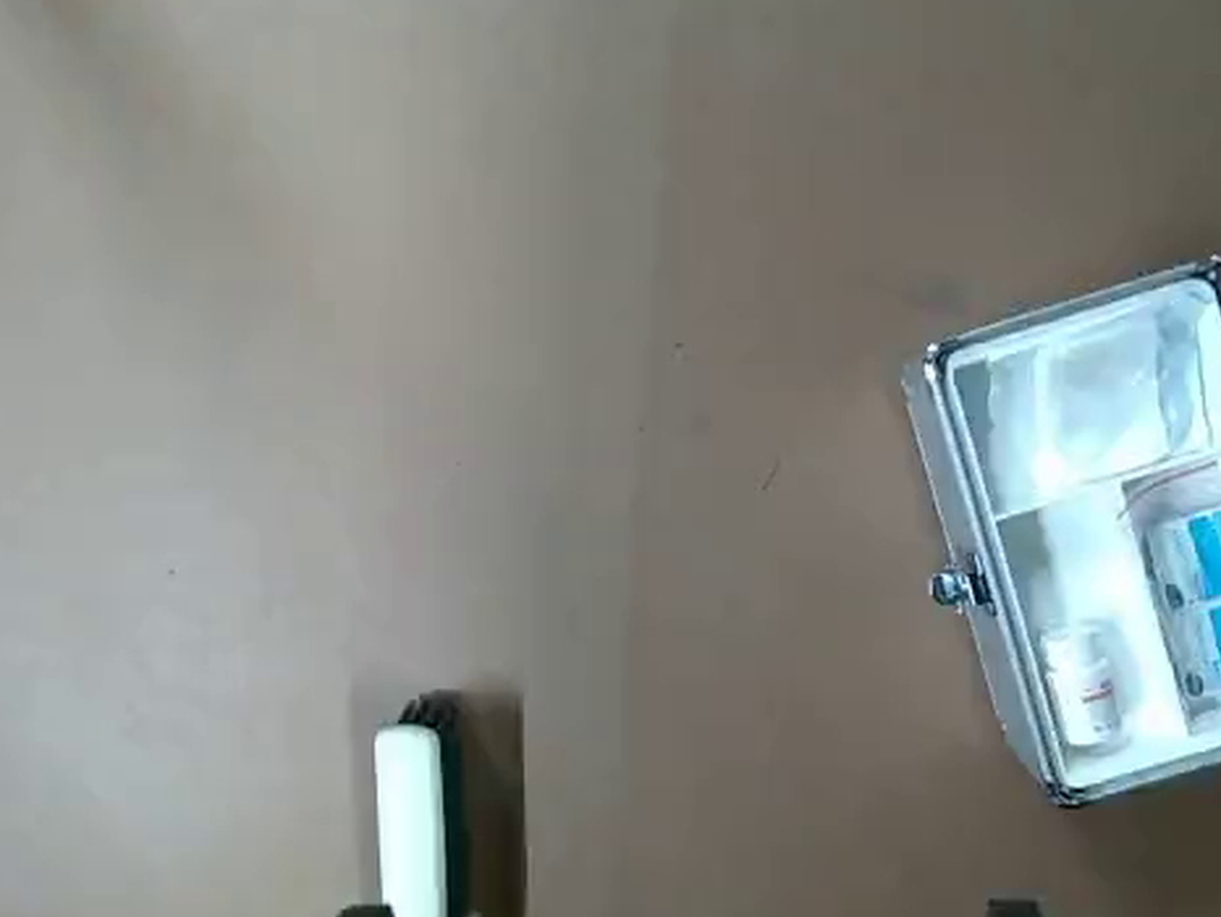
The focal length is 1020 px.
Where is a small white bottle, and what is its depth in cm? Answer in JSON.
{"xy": [1072, 651], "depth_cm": 52.2}
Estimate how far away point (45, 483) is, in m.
0.636
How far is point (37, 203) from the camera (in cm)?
61.9
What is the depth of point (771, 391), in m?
0.619
